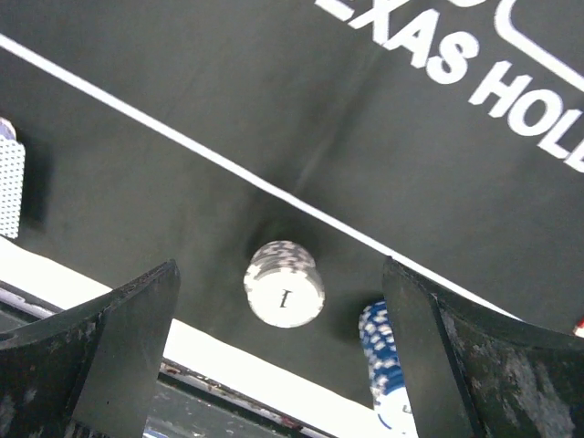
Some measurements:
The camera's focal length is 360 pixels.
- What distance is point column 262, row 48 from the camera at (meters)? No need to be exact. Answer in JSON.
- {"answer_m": 0.18}
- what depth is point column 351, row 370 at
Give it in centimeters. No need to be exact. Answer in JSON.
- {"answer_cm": 26}
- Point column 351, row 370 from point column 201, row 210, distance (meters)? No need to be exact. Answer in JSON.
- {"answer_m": 0.16}
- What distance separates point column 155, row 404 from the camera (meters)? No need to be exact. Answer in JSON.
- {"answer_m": 0.30}
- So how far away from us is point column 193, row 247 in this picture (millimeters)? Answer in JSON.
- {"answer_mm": 229}
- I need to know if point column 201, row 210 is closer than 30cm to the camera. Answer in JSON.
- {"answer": true}
